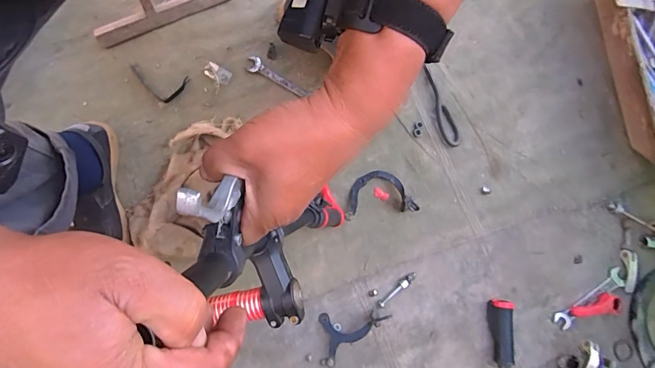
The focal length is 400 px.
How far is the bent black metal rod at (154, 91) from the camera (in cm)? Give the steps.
Edges: (130, 67), (189, 80)
Real size ≈ 11.4 cm
Apparent size = √((189 - 130)² + (80 - 67)²) = 60 px
Distance = focal length × real size / apparent size = 400 × 11.4 / 60 = 76.0 cm
